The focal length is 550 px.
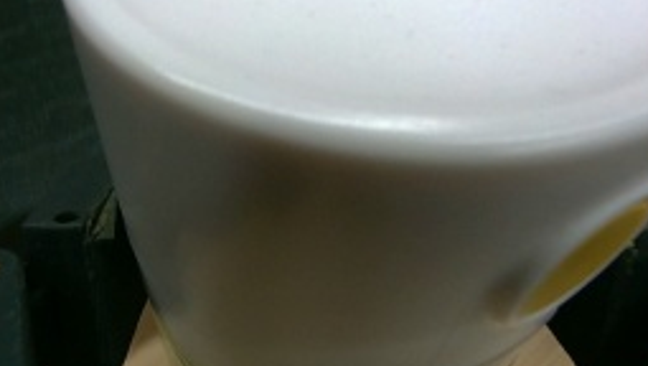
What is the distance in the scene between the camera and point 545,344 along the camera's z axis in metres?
0.338

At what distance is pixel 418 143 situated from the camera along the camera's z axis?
0.046m

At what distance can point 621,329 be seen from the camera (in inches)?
3.26

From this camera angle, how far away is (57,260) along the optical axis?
0.073 m

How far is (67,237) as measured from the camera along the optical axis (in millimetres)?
72

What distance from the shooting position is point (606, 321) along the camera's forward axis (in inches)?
3.24

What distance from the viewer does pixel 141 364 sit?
301 millimetres
